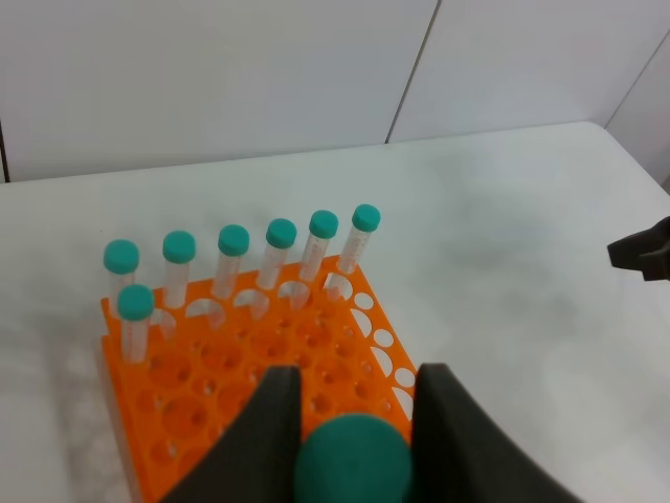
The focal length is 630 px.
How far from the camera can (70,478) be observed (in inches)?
16.73

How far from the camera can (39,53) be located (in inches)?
19.83

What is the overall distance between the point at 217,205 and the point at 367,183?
0.180m

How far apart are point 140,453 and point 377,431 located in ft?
1.079

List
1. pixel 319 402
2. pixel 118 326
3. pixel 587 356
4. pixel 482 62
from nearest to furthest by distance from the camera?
pixel 118 326 < pixel 319 402 < pixel 587 356 < pixel 482 62

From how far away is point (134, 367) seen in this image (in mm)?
428

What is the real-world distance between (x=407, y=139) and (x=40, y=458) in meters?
0.544

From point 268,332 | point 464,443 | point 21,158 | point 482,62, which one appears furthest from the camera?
point 482,62

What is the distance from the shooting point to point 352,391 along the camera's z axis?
487 mm

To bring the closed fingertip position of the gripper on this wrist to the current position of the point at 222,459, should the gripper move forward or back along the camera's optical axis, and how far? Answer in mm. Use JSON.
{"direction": "back", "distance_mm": 36}

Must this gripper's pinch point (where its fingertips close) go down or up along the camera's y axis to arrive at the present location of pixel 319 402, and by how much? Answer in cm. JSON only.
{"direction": "down", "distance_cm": 8.1}

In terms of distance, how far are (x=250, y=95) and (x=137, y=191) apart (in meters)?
0.144

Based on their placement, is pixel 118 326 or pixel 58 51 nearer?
pixel 118 326

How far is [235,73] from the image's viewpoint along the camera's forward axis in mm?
599

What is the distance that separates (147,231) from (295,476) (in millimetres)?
505

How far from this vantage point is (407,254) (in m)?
0.661

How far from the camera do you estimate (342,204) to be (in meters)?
0.683

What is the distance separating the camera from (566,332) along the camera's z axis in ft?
2.131

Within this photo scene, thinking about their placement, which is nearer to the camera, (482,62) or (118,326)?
(118,326)

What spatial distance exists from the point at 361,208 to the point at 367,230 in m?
0.018

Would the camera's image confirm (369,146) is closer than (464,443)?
No

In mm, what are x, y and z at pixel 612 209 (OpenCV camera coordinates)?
(351, -59, 826)

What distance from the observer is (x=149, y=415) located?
0.407 meters

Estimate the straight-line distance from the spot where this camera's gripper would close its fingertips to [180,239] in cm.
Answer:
32.6

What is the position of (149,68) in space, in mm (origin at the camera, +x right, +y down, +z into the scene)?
(-166, -161, 556)

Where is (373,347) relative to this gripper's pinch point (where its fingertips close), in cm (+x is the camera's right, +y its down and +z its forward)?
(2.5, 4.9, 41.8)

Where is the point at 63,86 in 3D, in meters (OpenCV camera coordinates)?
(-0.231, -0.140, 0.535)
